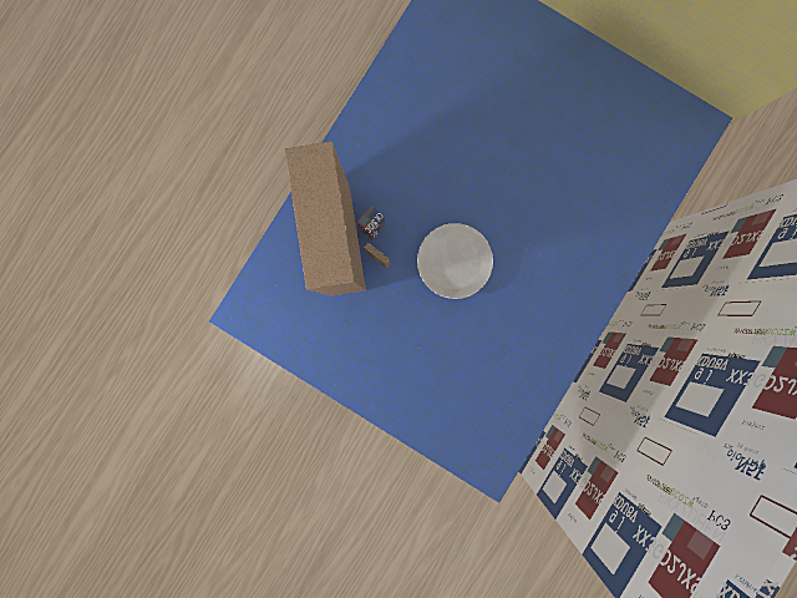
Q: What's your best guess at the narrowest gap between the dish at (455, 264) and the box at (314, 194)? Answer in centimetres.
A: 10.1
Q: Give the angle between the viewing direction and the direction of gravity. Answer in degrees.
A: 2
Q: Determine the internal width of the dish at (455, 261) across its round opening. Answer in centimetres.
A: 13.4
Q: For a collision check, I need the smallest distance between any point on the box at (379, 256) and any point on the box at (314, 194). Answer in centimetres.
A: 1.2
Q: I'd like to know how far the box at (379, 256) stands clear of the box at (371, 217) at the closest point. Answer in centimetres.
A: 1.6
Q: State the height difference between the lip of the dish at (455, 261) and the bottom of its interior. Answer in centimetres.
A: 2.5
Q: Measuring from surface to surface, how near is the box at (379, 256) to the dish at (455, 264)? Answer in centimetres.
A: 4.9
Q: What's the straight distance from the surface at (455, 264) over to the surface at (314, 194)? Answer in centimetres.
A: 33.7
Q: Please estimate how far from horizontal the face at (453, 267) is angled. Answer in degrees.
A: 0
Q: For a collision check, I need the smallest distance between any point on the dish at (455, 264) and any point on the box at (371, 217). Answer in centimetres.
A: 7.6
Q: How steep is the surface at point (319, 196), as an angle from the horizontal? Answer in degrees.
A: 0
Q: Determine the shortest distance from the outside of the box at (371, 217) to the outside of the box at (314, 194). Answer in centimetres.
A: 0.7
